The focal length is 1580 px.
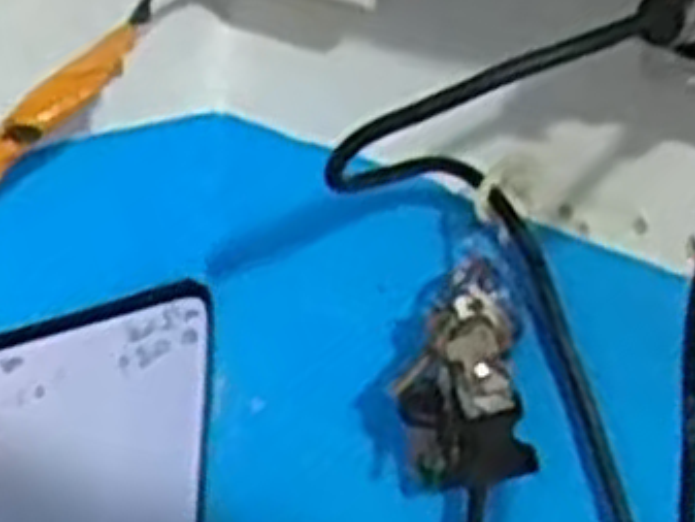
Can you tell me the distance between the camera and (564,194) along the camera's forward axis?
2.352 feet

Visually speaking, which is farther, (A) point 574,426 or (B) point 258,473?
(B) point 258,473

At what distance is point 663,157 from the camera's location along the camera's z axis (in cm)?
66.3

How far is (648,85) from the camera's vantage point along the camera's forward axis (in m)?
0.649

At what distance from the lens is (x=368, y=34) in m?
0.769

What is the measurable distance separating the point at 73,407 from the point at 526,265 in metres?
0.244

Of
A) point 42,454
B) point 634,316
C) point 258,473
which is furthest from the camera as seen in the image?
point 258,473

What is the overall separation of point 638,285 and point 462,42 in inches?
5.62

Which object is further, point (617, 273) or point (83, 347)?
point (83, 347)

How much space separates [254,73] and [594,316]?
22.3cm

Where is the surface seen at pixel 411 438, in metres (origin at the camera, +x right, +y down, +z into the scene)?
(0.031, 0.085, 0.759)

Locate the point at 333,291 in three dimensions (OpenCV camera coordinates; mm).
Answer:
(-8, 16, 817)

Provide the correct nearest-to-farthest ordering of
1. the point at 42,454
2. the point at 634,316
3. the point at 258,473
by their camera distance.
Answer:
the point at 634,316 < the point at 42,454 < the point at 258,473

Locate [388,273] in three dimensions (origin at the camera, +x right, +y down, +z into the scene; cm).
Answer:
(2.1, 0.6, 79.1)

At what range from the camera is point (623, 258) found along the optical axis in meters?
0.688

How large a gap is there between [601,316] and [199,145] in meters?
0.238

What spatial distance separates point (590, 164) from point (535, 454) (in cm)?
13.6

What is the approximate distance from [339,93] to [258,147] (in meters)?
0.057

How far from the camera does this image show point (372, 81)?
77.8 cm

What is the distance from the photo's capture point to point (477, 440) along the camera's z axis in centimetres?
73.7

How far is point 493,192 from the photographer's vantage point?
28.00 inches

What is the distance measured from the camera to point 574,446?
2.396ft

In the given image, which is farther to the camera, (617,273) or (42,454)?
(42,454)
